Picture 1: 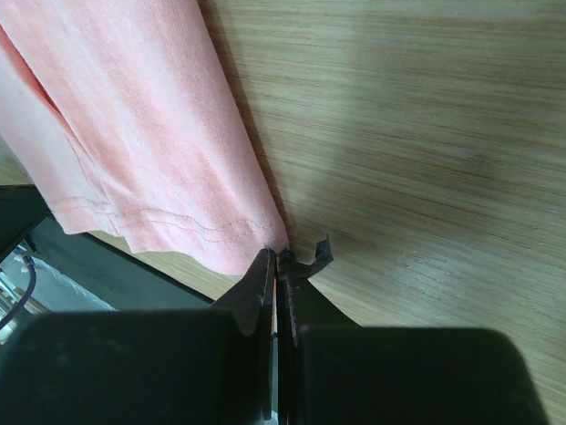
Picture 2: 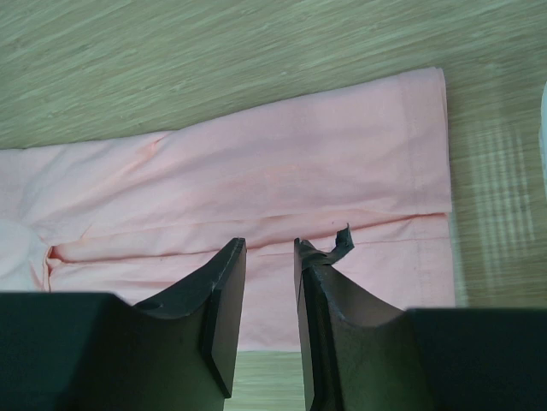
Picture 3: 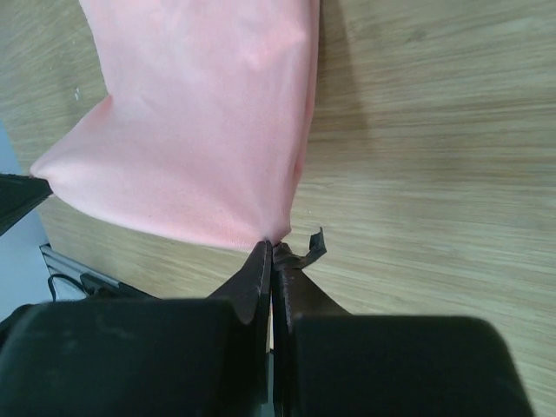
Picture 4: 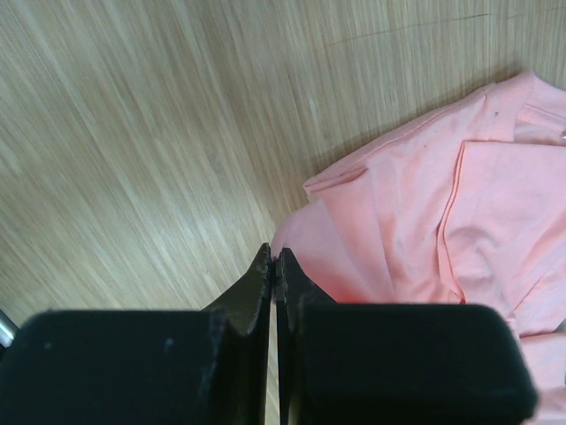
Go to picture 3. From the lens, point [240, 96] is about 22.2 centimetres away.
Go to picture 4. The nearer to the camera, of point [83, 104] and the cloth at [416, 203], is point [83, 104].
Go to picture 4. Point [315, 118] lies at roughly 20.4 centimetres from the camera.
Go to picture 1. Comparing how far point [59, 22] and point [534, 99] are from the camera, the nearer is point [534, 99].
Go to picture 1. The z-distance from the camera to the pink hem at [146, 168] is 16.2 centimetres.
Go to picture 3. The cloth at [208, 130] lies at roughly 24.1 centimetres from the camera.
